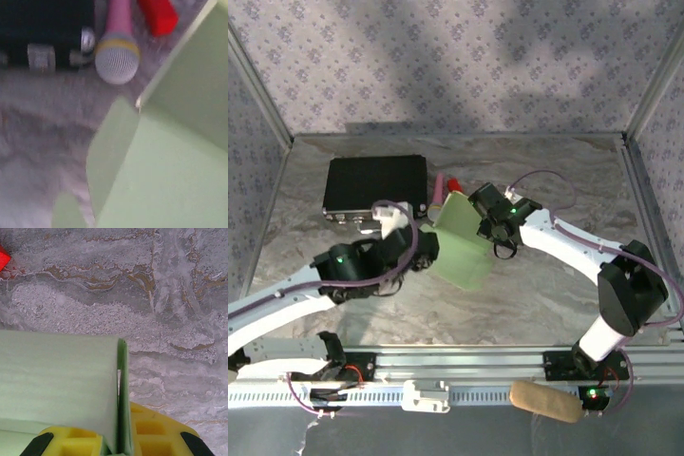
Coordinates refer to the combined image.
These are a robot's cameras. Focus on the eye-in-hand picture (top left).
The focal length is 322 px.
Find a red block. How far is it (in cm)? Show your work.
Location: (157, 9)
Endpoints: (143, 14), (171, 2)
Size in pixels = √((171 - 143)² + (14 - 2)²) = 30 px
True size ≈ 3.9 cm
Depth = focal length × true size / size in pixels = 322 × 3.9 / 30 = 41.9 cm
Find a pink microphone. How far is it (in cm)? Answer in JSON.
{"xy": [116, 24], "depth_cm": 37.1}
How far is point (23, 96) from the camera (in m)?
0.346
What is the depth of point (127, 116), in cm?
22.7
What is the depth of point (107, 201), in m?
0.186
